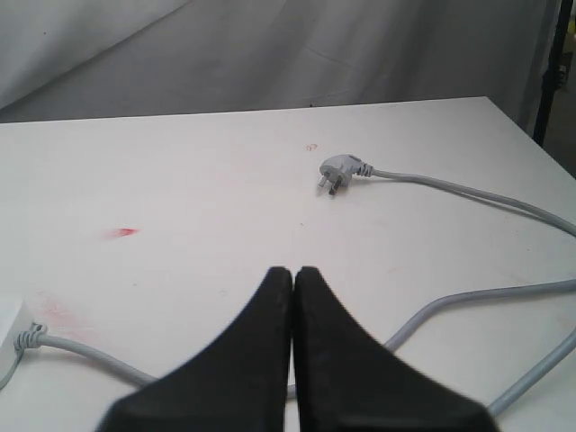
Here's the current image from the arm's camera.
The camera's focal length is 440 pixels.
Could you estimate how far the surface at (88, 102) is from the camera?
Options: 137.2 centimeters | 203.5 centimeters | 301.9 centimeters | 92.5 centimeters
92.5 centimeters
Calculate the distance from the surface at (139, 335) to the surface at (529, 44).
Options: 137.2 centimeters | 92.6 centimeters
92.6 centimeters
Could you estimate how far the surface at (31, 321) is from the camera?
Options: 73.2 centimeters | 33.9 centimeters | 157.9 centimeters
33.9 centimeters
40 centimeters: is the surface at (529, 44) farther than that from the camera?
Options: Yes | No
Yes
